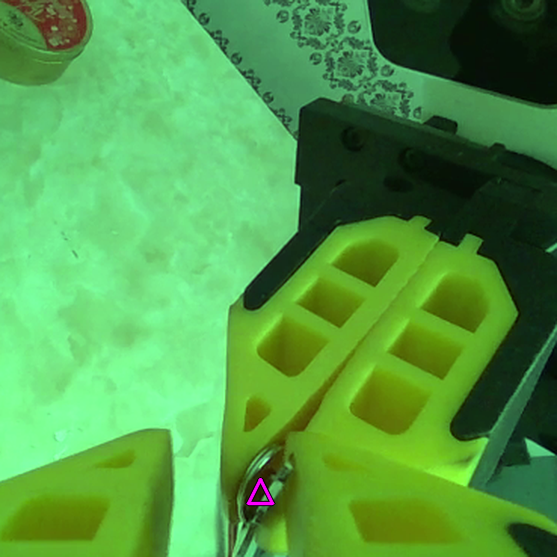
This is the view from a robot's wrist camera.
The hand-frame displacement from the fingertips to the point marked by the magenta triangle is 5 millimeters right, 10 millimeters down and 3 millimeters forward.
